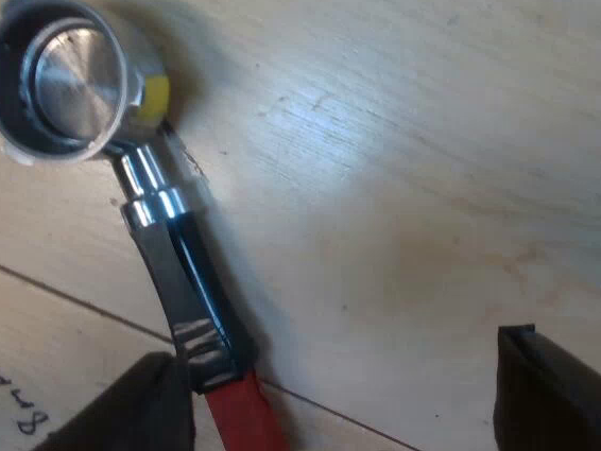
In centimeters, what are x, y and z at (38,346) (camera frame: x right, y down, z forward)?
(-11.7, 5.5, 29.7)

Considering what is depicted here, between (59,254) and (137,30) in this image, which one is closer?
(137,30)

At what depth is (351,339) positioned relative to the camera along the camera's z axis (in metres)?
0.272

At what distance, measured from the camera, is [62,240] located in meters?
0.286

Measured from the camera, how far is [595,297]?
9.90 inches

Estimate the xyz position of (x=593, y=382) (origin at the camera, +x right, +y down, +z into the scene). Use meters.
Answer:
(0.041, 0.022, 0.089)

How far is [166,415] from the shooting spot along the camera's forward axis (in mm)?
101

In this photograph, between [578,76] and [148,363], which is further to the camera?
[578,76]

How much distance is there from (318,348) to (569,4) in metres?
0.165

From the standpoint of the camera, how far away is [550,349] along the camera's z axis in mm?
100

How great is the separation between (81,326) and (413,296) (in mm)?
147

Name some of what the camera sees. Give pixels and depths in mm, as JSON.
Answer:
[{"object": "dark handle", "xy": [183, 284], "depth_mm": 255}]

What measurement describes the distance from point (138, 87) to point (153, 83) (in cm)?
1.1

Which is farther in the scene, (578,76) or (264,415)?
(264,415)

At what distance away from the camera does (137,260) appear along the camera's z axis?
281mm

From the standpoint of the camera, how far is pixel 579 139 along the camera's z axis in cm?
24.2

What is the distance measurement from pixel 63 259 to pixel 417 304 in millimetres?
154

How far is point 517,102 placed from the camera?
0.798ft
